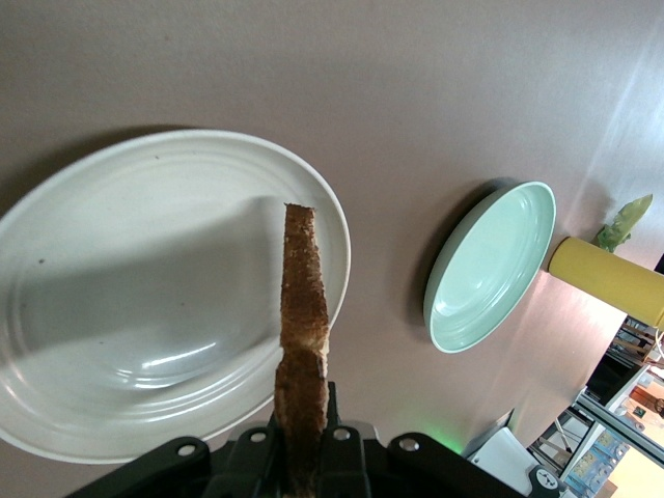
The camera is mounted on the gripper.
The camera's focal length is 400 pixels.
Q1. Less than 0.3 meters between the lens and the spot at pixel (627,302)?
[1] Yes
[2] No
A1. 2

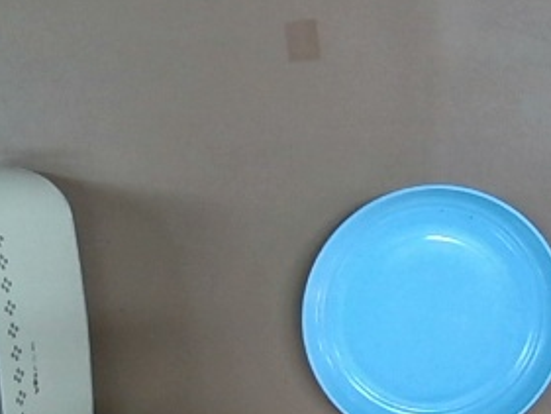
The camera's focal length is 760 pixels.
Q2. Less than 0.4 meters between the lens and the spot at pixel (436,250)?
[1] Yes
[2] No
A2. 2

